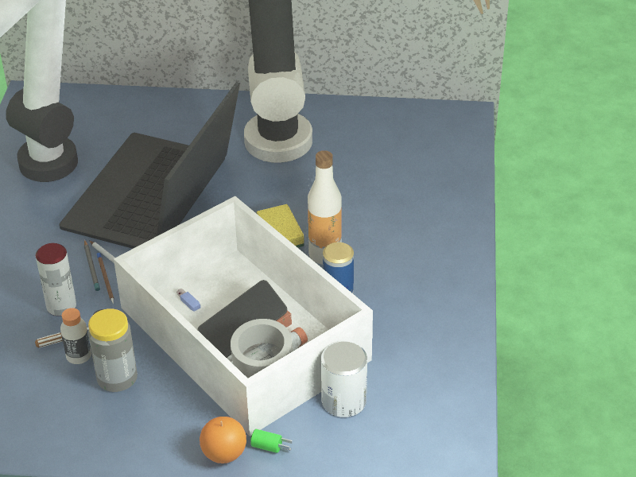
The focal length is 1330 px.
Does the gap between the lens and the jar near [112, 350] exceed 400 centimetres?
No.
What's the z-distance of the bottle near [323, 208] from the camera, in cm? Tell me briefly.
Somewhere near 235 centimetres.
Of the phone near [242, 313] and the point at [583, 223], which lies nearer to the camera? Tell me briefly.
The phone near [242, 313] is closer to the camera.
